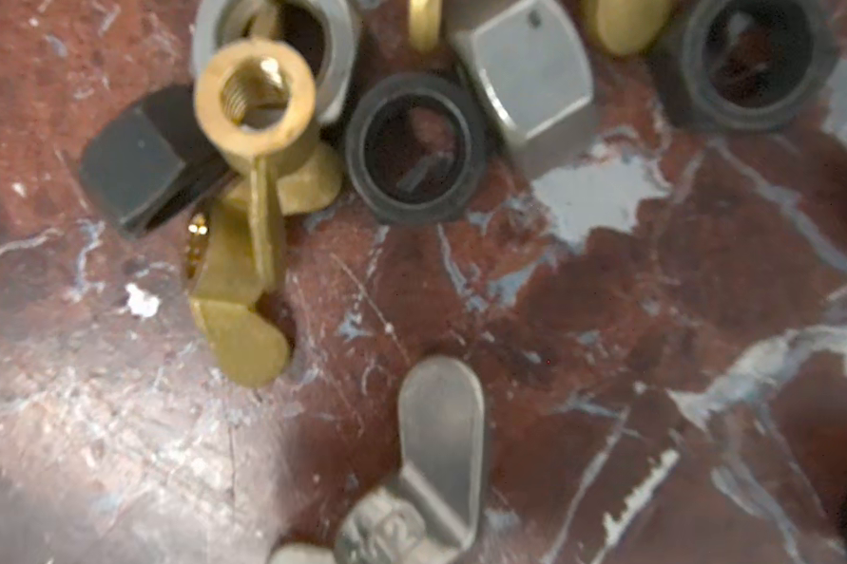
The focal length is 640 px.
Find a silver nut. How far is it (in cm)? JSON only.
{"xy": [514, 38], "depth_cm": 7.8}
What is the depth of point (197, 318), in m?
0.102
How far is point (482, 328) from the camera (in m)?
0.109
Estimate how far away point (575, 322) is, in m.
0.107
